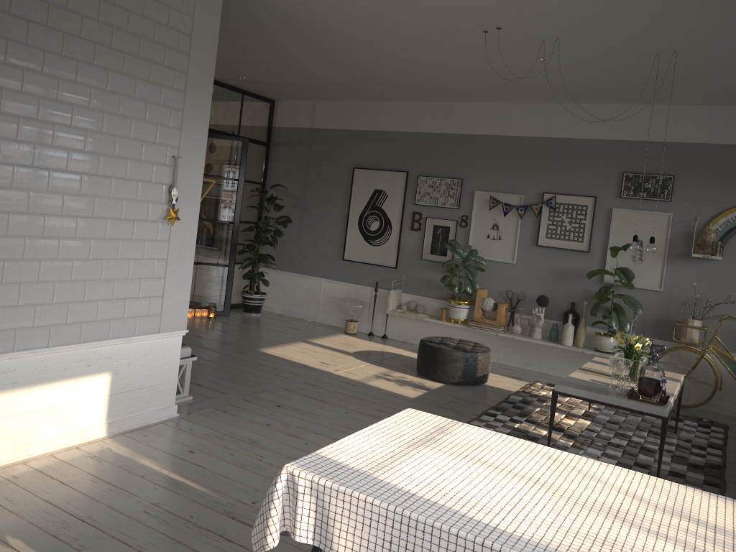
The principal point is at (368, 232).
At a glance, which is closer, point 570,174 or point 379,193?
point 570,174

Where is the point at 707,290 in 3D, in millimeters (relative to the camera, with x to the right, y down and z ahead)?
(3370, 570, 6310)

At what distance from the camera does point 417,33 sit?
5067 mm

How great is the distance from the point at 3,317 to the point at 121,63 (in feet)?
4.98

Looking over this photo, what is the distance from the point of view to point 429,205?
7.83m

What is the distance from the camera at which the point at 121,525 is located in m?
2.85

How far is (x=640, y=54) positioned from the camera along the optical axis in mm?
4931

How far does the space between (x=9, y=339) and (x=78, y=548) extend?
117 cm

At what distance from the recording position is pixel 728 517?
5.89 ft

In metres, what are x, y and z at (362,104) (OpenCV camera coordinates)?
(-0.07, -1.69, 8.40)

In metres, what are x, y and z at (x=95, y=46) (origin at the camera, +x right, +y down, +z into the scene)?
(-1.49, -1.02, 3.48)

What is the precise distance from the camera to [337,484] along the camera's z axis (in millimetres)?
1701

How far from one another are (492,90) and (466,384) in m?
3.09

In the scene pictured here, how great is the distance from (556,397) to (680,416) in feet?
7.14

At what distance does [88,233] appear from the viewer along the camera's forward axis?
358cm

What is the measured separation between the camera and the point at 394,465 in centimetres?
189

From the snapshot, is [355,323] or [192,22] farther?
[355,323]

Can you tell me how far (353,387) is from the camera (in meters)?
5.57

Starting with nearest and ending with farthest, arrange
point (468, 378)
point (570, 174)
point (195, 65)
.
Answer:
1. point (195, 65)
2. point (468, 378)
3. point (570, 174)

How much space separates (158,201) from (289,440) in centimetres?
175

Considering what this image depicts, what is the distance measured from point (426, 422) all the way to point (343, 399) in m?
2.96

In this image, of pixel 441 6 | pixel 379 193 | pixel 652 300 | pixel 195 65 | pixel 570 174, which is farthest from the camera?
pixel 379 193

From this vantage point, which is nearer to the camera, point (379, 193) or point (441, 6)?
point (441, 6)
